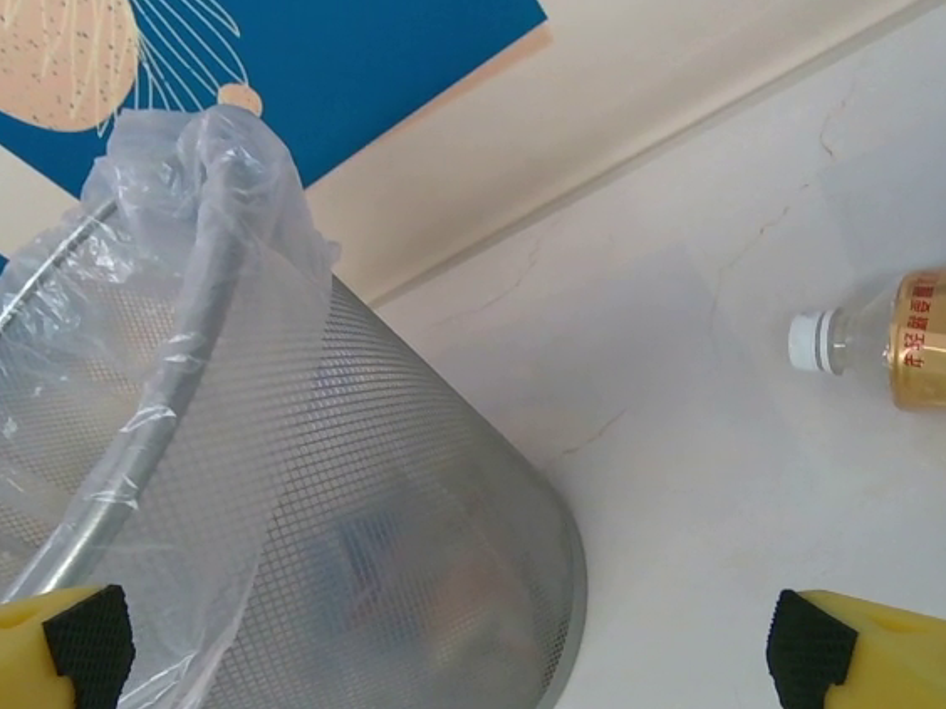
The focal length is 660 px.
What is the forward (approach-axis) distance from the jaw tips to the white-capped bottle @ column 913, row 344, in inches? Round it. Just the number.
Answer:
7
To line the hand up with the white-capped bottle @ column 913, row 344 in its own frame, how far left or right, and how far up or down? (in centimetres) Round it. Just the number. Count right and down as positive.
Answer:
[19, 3]
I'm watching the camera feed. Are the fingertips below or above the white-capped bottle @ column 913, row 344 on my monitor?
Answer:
below
